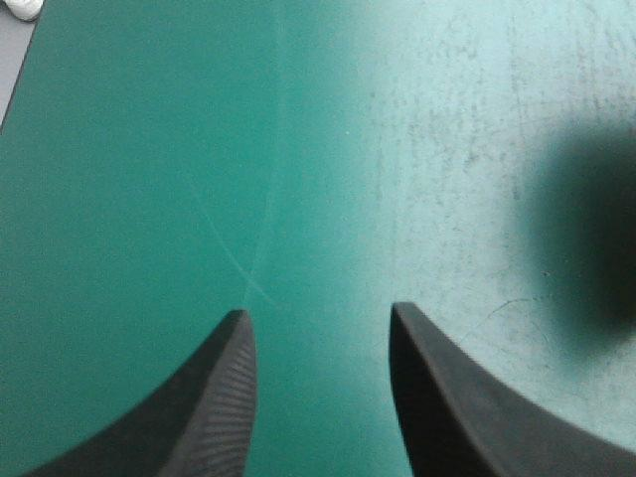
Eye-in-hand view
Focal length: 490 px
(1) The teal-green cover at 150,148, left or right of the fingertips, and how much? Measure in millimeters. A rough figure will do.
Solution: left 111 mm
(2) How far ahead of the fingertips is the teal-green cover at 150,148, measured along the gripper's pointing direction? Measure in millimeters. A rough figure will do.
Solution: 230 mm
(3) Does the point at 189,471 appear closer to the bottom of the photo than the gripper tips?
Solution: yes
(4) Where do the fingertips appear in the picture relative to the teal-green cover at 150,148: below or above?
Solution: below
